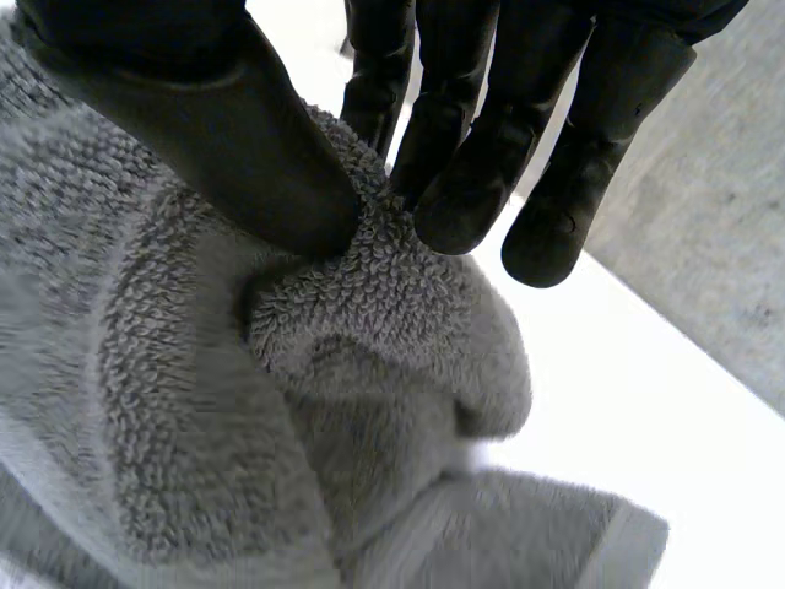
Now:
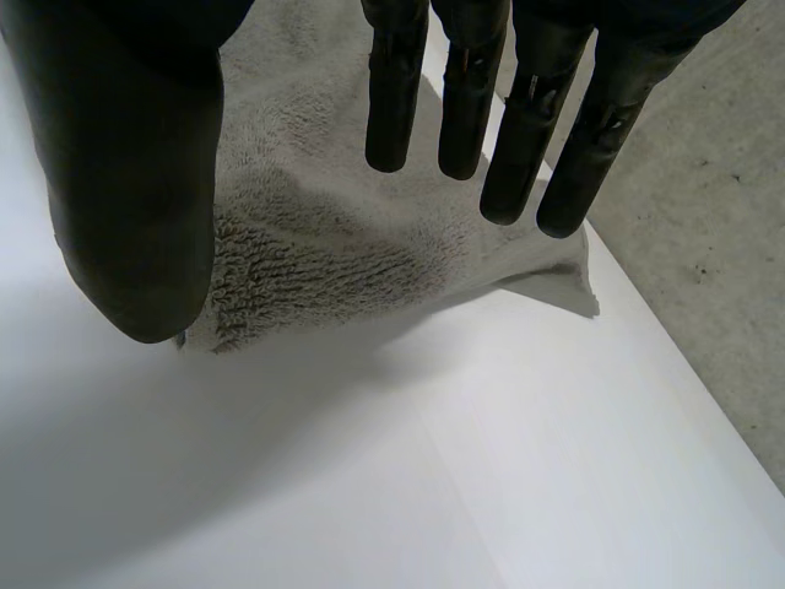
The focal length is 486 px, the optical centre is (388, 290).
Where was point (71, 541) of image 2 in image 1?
out of view
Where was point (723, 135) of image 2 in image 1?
[742, 164]
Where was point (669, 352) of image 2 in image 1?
[757, 416]
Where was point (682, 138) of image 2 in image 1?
[698, 175]
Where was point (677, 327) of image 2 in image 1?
[756, 378]
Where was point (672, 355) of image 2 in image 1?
[762, 417]
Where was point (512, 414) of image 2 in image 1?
out of view
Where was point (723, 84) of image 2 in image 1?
[725, 112]
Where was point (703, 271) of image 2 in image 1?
[767, 312]
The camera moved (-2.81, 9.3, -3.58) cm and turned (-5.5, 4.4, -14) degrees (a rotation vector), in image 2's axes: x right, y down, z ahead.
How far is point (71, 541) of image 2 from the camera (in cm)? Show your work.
In image 1: out of view, so can't triangulate
Estimated depth ≈ 12.6 cm
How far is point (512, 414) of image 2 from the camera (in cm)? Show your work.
In image 1: out of view, so can't triangulate
Estimated depth ≈ 26.5 cm
